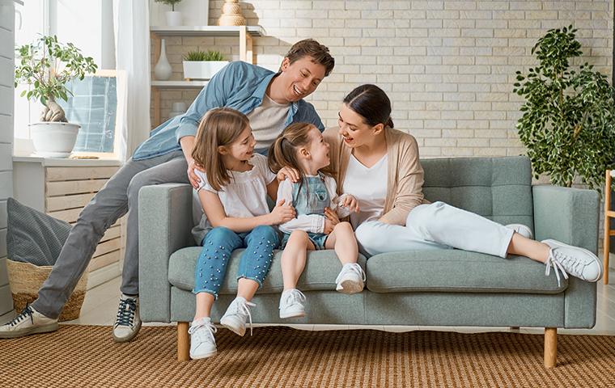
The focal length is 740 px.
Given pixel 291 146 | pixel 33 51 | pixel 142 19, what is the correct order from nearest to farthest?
1. pixel 291 146
2. pixel 33 51
3. pixel 142 19

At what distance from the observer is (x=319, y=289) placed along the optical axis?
251 cm

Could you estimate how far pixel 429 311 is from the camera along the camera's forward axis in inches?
98.3

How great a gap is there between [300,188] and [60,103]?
2.60 metres

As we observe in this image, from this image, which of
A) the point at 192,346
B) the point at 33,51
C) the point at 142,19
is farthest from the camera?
the point at 142,19

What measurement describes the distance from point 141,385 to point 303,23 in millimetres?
4279

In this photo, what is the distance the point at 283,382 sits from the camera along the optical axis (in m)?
2.33

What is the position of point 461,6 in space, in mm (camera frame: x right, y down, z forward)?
(1247, -1522, 6023)

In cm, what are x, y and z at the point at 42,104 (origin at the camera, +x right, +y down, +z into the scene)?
(-155, -52, 434)

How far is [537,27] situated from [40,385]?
16.4 feet

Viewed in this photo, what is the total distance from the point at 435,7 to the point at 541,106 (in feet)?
3.82

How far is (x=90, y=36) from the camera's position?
5.04 meters

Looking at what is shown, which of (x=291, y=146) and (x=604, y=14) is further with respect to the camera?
(x=604, y=14)

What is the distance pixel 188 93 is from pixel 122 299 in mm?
3462

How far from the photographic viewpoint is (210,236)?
2531 mm

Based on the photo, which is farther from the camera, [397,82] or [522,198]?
[397,82]

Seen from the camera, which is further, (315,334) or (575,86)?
(575,86)

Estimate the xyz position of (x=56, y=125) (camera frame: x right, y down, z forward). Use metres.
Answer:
(-1.35, -0.37, 3.99)

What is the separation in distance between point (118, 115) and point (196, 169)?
7.73ft

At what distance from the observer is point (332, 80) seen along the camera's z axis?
6.08 metres

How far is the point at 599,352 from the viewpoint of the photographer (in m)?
2.72

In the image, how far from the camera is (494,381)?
92.7 inches

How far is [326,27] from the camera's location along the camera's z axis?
606cm
